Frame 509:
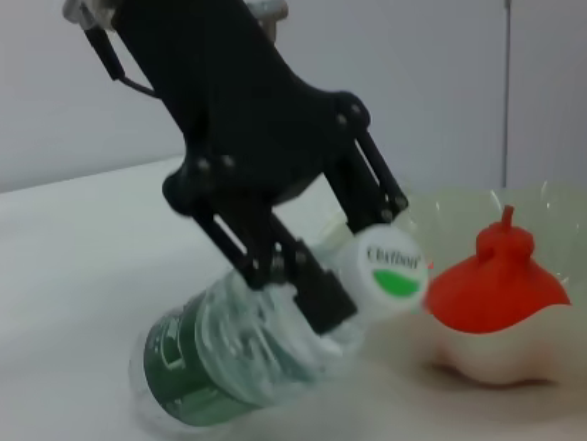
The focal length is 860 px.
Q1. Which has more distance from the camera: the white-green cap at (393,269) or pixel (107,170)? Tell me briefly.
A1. The farther one is pixel (107,170).

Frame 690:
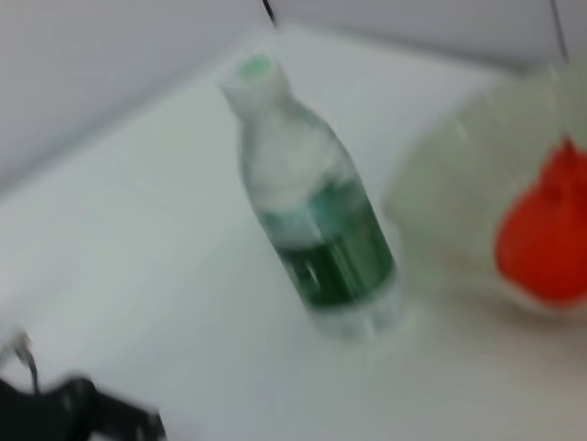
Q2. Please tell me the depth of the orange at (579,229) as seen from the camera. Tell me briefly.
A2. I'd estimate 0.425 m.

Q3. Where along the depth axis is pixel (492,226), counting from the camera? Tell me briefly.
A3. Pixel (492,226) sits about 0.520 m away.

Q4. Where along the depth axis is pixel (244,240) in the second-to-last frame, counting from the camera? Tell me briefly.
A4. Looks like 0.301 m.

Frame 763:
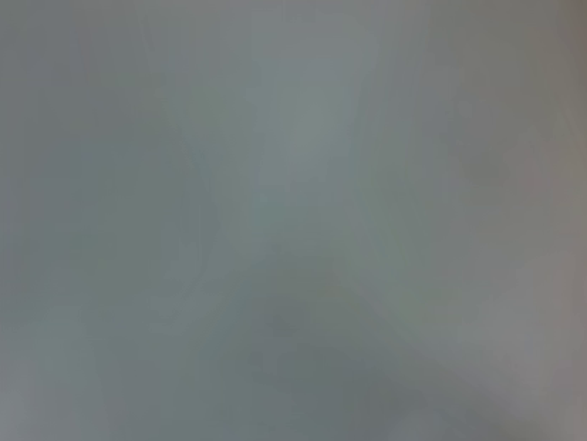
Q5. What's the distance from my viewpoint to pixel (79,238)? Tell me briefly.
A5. I'd say 0.199 m.

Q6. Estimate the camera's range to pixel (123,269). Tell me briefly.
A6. It's 0.199 m away.

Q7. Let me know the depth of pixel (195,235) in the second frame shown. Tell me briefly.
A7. About 0.663 m.

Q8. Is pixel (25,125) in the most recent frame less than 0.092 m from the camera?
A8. No

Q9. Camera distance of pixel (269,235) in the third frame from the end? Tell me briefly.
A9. It's roughly 0.301 m from the lens.

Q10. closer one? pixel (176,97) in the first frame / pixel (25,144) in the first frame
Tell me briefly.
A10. Pixel (176,97) in the first frame is closer to the camera.

